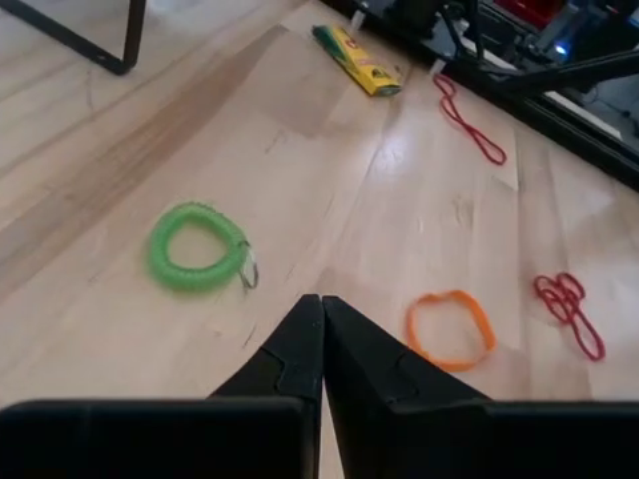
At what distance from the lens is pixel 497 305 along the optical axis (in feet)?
0.962

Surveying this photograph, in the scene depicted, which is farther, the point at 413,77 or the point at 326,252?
the point at 413,77

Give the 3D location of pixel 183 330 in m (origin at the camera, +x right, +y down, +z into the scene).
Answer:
(-0.060, 0.040, 0.185)

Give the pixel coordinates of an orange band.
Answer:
[449, 330]

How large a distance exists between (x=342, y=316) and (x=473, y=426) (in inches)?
2.16

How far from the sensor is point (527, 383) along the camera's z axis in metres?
0.260

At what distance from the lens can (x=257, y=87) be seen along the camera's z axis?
335mm

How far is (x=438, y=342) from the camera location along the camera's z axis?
0.248 m

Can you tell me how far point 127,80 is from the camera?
10.73 inches

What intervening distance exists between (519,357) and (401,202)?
12.6 centimetres

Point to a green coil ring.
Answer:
(197, 246)

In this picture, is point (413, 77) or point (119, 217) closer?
point (119, 217)

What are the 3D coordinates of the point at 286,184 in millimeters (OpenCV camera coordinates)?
(-22, -35, 277)

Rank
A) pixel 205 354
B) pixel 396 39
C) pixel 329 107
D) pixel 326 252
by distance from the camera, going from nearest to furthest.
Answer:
pixel 205 354 → pixel 326 252 → pixel 329 107 → pixel 396 39

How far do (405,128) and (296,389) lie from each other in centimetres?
36.5

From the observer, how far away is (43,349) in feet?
0.508

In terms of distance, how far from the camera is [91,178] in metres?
0.213

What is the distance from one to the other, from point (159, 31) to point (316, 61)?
0.144 m

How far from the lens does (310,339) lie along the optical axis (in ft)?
0.258
